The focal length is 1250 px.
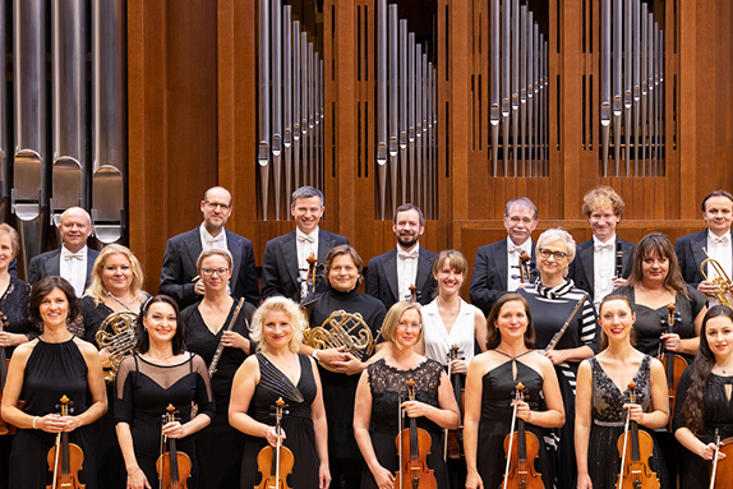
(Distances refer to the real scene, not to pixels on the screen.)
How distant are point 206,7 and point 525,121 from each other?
1.59m

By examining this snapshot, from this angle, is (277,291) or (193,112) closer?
(277,291)

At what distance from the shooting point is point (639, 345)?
13.2ft

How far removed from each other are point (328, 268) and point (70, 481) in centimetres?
113

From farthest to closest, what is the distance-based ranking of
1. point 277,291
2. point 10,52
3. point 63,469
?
point 10,52 → point 277,291 → point 63,469

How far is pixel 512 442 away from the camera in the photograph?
12.6 feet

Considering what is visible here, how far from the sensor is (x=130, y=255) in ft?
14.6

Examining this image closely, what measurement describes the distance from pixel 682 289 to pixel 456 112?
1779 mm

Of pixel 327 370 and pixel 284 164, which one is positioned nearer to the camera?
pixel 327 370

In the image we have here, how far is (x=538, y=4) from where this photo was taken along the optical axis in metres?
5.67

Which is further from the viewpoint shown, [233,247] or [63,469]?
[233,247]

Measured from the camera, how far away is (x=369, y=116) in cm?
561

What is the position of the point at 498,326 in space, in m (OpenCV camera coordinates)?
(0.42, 0.26, 3.93)

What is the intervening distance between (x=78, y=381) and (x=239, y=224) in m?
1.71

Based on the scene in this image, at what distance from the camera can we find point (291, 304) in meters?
4.07

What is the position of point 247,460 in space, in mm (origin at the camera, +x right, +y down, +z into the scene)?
(-377, 685, 3980)

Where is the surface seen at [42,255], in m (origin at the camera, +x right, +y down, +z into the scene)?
(-1.25, 0.05, 5.00)

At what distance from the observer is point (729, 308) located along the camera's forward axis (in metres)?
3.98

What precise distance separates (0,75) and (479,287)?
7.91ft

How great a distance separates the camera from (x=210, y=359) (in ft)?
14.3

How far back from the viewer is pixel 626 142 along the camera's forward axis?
5.48m

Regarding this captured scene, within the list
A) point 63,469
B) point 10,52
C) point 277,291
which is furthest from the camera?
point 10,52

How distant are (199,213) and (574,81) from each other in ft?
5.99
